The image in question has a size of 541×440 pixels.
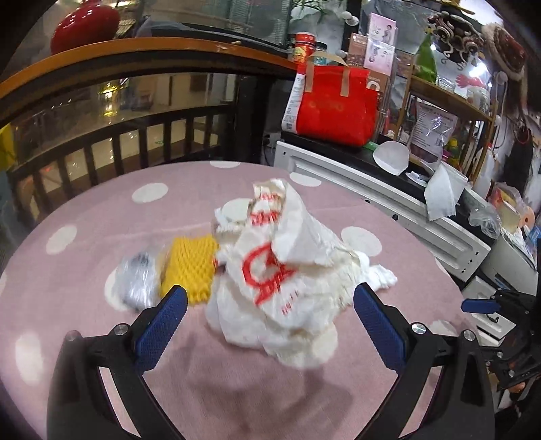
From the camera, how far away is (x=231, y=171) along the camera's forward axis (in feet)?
1.413

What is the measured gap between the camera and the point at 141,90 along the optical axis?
0.658 metres

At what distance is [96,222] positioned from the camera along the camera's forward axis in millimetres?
245

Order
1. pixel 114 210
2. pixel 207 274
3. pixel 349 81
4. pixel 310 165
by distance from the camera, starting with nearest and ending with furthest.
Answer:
pixel 207 274, pixel 114 210, pixel 349 81, pixel 310 165

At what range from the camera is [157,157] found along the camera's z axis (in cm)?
92.4

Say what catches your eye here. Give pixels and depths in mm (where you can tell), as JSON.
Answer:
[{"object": "tissue", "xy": [443, 196], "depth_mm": 407}, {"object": "red bag", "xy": [335, 105], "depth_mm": 520}, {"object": "yellow foam net", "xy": [189, 267]}, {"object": "dark railing", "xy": [118, 142], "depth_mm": 695}, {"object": "silvery wrapper", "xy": [139, 281], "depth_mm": 148}]

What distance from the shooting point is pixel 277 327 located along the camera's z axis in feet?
0.470

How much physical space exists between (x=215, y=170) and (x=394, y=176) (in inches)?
18.32

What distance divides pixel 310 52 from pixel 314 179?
1.884 ft

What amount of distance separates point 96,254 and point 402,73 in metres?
1.009

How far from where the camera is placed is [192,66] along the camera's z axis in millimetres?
513

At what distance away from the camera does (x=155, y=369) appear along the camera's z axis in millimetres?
123

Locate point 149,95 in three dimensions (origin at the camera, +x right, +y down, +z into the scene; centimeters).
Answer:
(-57.4, -61.8, 70.4)

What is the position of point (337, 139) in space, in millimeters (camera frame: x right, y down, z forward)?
(200, -266, 570)

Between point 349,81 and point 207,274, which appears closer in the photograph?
point 207,274

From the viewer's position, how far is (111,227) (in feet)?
0.798

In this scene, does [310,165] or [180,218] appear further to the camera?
[310,165]

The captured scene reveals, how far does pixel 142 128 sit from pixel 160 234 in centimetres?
83.2
